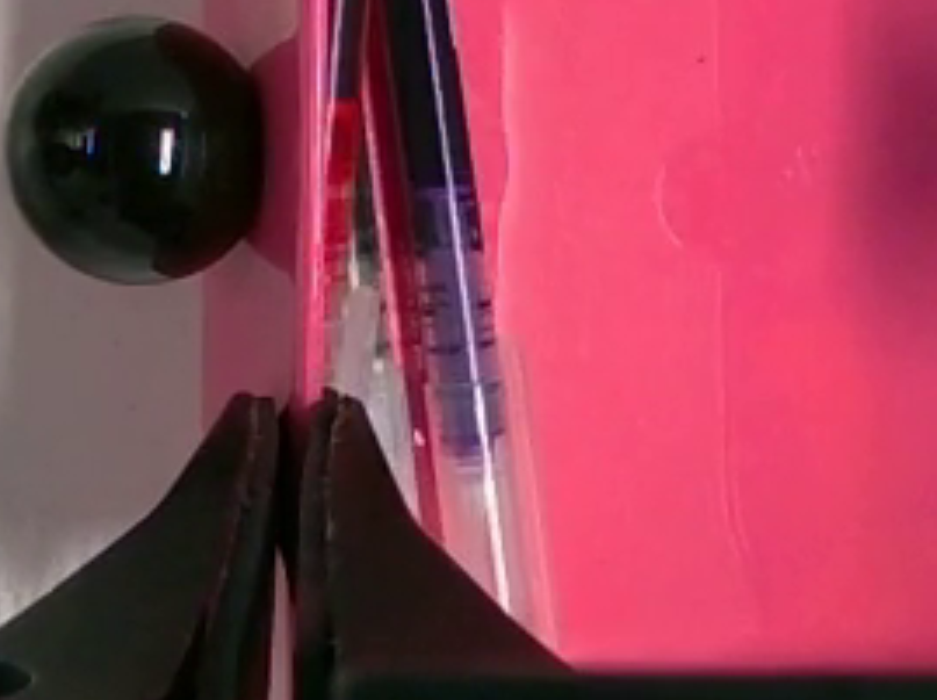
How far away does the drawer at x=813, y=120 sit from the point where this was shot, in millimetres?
211 millimetres
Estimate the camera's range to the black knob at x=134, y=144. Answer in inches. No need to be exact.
6 inches
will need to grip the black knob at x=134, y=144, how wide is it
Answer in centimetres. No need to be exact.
3 centimetres
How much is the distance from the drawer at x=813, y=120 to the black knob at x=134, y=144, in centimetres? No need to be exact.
11 centimetres
